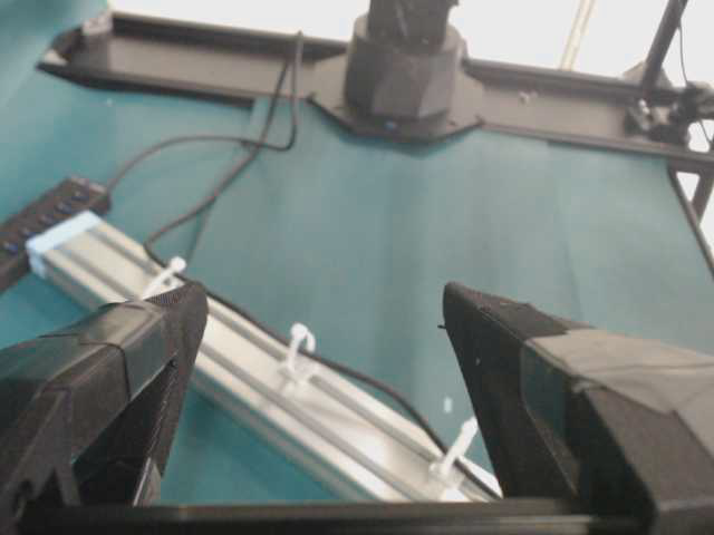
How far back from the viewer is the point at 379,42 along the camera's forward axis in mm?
751

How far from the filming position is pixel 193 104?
31.66 inches

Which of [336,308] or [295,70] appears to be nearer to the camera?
[336,308]

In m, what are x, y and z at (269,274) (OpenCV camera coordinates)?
(-0.063, 0.010, 0.597)

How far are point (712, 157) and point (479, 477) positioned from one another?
56.2cm

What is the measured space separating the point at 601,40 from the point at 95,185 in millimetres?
1235

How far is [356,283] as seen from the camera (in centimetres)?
59.9

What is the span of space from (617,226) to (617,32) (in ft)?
3.178

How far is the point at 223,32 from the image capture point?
3.099ft

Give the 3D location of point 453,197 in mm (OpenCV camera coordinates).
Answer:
(108, -64, 706)

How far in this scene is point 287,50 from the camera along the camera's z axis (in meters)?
0.937

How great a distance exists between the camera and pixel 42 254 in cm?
55.0

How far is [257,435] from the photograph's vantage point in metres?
0.467

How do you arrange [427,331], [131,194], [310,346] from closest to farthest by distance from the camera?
[310,346] → [427,331] → [131,194]

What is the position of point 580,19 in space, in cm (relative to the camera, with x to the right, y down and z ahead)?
(50.0, -51.5, 149.6)

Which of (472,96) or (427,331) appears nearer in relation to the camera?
(427,331)

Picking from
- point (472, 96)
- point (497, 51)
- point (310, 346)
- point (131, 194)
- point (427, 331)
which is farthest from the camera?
point (497, 51)

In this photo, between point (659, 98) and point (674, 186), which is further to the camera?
point (659, 98)

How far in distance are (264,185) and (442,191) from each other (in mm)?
177

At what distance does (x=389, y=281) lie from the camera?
604 mm

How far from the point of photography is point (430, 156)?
29.99 inches

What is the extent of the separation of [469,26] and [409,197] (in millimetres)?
987

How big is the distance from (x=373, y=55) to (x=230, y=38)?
0.896ft
